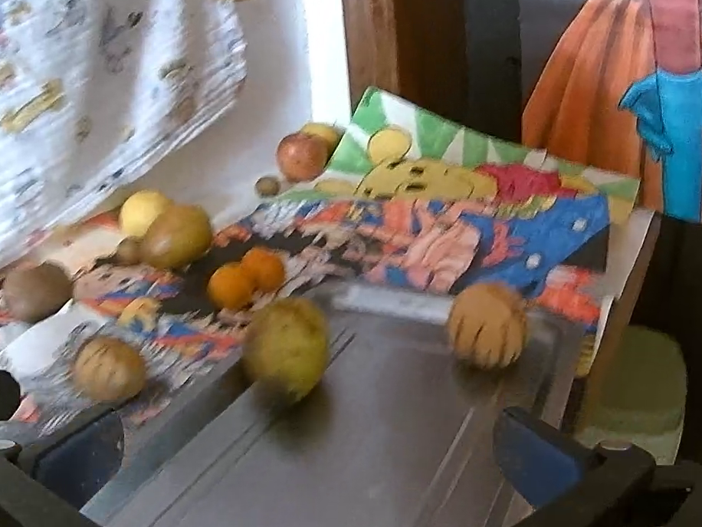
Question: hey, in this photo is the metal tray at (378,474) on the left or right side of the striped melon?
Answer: left

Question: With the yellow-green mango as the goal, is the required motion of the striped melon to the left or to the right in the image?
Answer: left

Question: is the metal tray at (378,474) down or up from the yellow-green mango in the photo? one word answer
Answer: down

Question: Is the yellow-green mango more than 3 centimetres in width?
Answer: yes

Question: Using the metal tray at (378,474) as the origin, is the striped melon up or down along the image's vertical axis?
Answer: up

